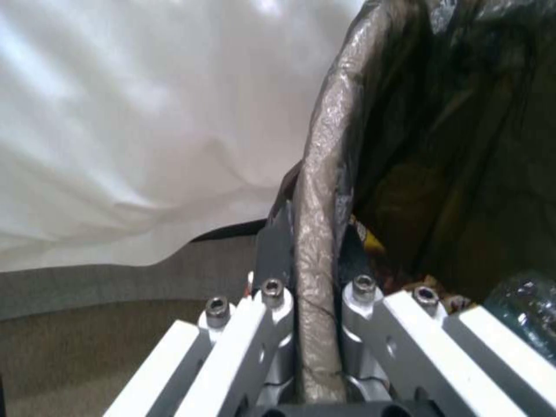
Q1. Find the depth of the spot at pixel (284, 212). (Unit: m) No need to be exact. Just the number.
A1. 0.13

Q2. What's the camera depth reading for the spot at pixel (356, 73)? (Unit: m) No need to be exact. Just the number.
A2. 0.12

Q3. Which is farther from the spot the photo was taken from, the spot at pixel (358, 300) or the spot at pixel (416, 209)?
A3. spot at pixel (416, 209)

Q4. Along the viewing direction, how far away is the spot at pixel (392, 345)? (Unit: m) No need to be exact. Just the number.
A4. 0.08

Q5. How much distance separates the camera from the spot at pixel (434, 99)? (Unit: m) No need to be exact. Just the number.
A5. 0.18

